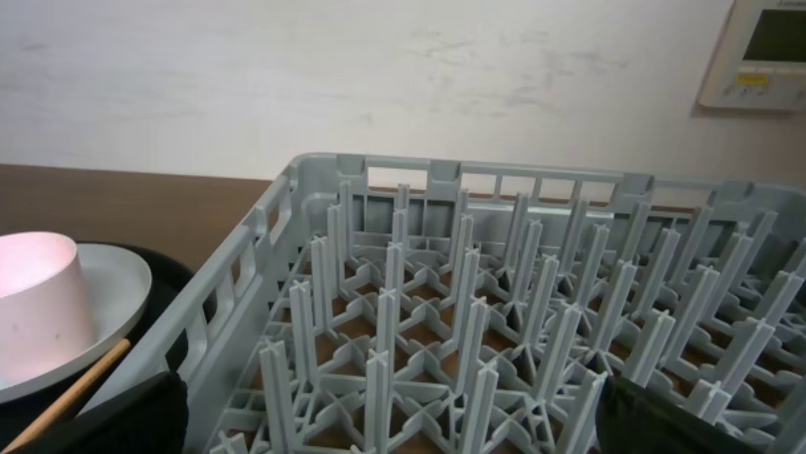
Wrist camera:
Someone facing the camera is told to glance toward the plate at (118, 276). With 12 o'clock straight ahead, should they glance nearer 3 o'clock or 9 o'clock?
3 o'clock
To back off from the pink cup, should the gripper head left or right in the camera's view?
Right
Are both of these false from the camera's view: 'the pink cup is right of the gripper' and 'the gripper is left of the pink cup'?
Yes
